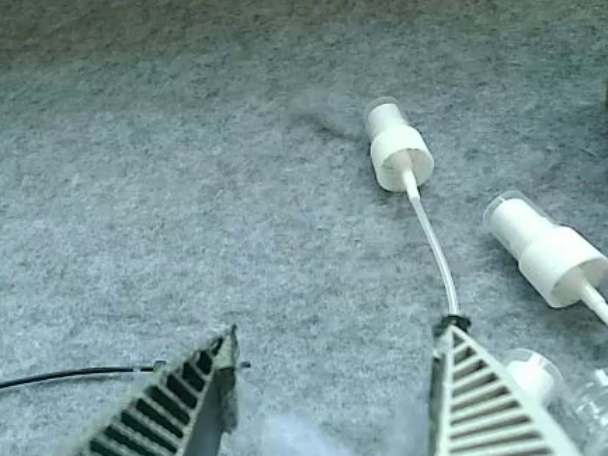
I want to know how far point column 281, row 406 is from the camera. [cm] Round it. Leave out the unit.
21
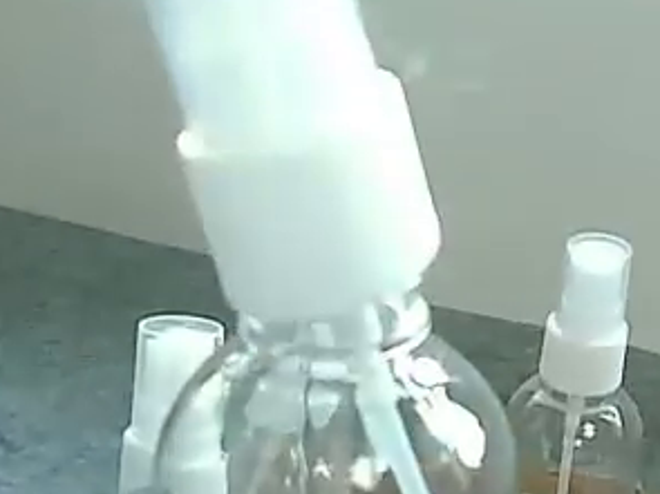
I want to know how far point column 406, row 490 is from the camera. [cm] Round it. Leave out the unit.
10
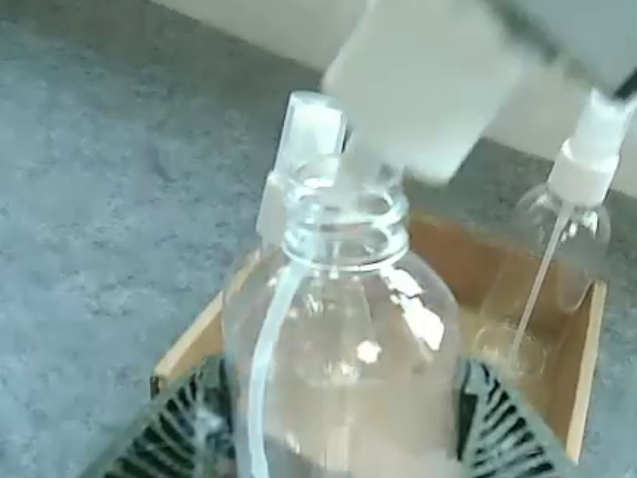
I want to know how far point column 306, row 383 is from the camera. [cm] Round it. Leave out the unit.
11
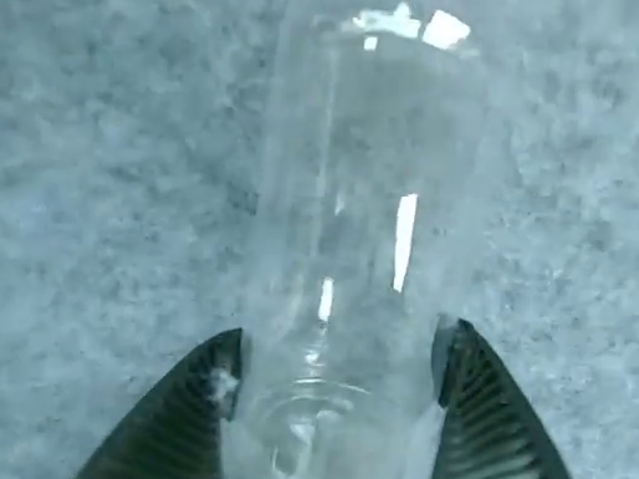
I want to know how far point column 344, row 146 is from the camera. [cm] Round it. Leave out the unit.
13
